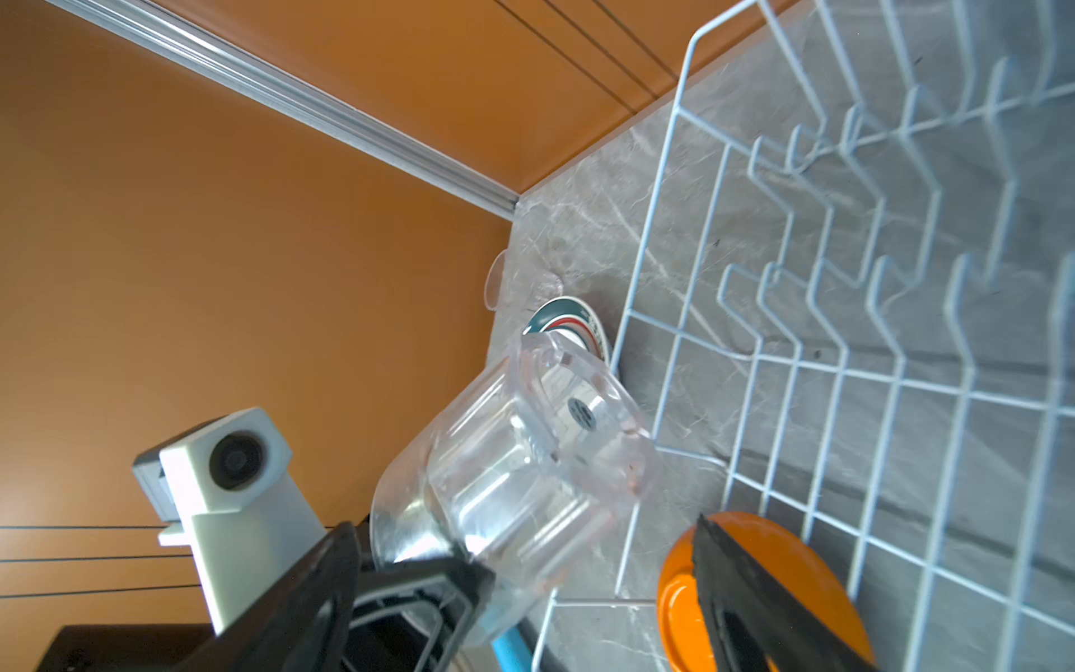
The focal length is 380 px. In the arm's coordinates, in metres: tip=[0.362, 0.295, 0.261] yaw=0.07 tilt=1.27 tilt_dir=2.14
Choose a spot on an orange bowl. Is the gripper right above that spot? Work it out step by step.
Orange bowl: at (785, 556)
Spot straight below the gripper: (882, 547)
Gap right in the image ≈ -0.035 m
Gap up in the image ≈ -0.004 m
Image right, in the arm's axes = (cos(yaw), sin(yaw)) = (cos(0.07), sin(0.07)) = (0.998, 0.070)
Image up, in the arm's axes = (-sin(yaw), cos(yaw)) = (-0.070, 0.998)
Move = gap right * image right + gap up * image up = -0.035 * (0.998, 0.070) + (-0.004) * (-0.070, 0.998) = (-0.035, -0.006) m
Goal = tip + move = (0.362, 0.295) + (-0.035, -0.006) = (0.327, 0.289) m
Distance to move = sqrt((-0.035)^2 + (-0.006)^2) = 0.036 m
Lined up (within 0.02 m)? 0.036 >= 0.02, so no
